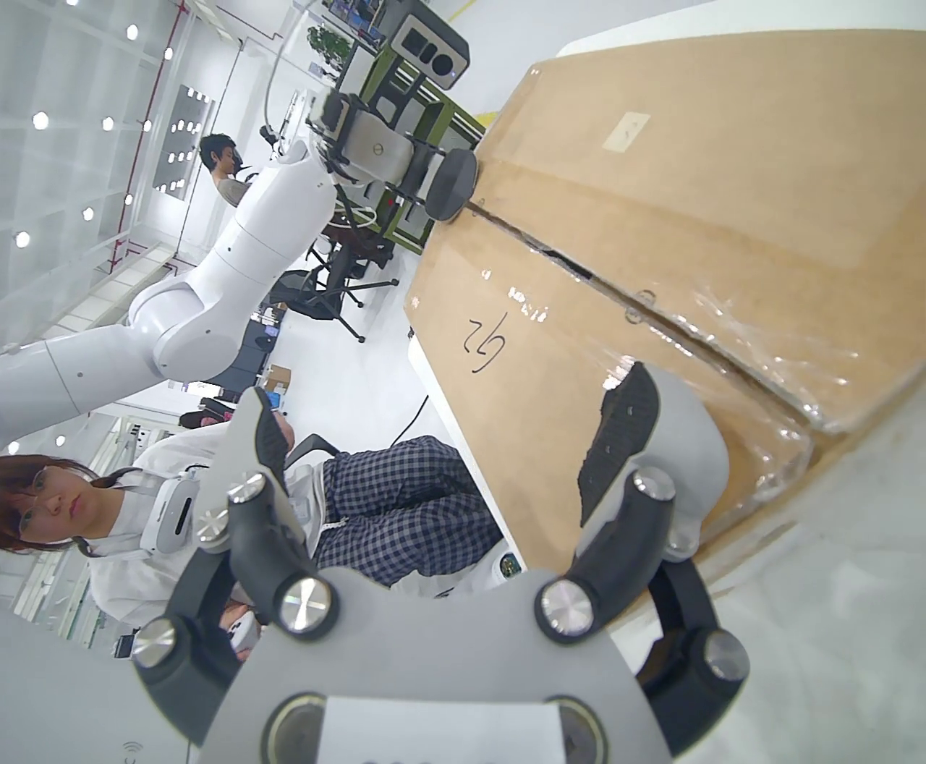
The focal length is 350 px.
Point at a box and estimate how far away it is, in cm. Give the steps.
Position in the image: (525, 393)
Opposite edges: (504, 519), (639, 319)
Apparent size = √((639 - 504)² + (519 - 319)²) = 241 px
Physical size ≈ 11.7 cm
Depth = focal length · physical size / apparent size = 350 · 11.7 / 241 = 17.0 cm
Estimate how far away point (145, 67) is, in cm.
427.9
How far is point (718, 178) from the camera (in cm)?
12.6
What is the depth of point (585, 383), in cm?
15.3
